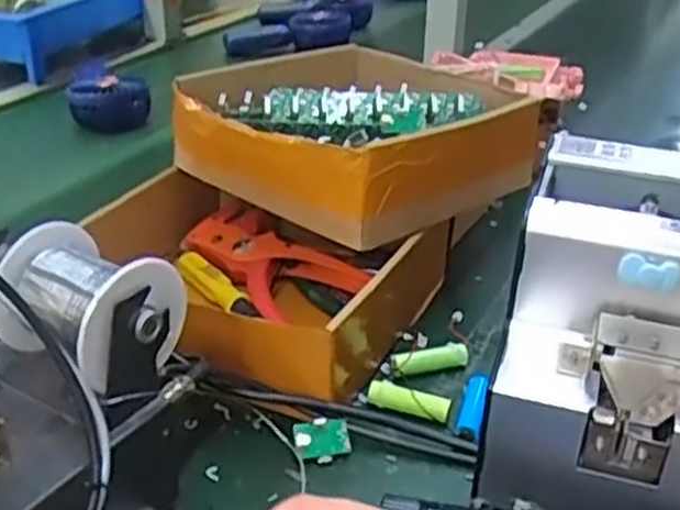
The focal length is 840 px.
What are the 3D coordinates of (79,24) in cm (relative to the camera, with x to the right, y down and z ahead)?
(-38.0, -33.6, 123.1)

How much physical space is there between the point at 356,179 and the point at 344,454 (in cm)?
16.0

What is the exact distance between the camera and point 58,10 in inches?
47.59

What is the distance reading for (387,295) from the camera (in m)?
0.587

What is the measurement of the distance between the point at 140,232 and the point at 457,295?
9.81 inches

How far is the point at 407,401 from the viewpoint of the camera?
49.1 centimetres

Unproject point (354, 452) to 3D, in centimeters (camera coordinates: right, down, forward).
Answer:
(0.8, 11.0, 46.9)

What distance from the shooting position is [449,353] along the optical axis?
53.2cm

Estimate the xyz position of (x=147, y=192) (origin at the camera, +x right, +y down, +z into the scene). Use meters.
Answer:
(-0.146, -0.047, 0.639)

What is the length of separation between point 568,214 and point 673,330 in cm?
7.5

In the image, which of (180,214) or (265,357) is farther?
(180,214)

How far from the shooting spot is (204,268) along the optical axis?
0.604 meters

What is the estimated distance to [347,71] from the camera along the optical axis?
0.711 meters

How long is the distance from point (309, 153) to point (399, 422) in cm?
16.7

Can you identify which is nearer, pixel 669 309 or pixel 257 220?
pixel 669 309

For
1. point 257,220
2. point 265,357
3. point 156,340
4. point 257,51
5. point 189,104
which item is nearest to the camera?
point 156,340

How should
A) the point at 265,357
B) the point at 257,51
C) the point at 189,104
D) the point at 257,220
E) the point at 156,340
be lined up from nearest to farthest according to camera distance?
the point at 156,340 → the point at 265,357 → the point at 189,104 → the point at 257,220 → the point at 257,51

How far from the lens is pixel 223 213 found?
25.58 inches

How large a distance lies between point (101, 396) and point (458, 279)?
326mm

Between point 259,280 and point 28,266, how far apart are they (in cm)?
21.2

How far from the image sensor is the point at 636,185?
0.467 meters

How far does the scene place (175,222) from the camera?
64.9 cm

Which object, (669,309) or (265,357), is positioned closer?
(669,309)
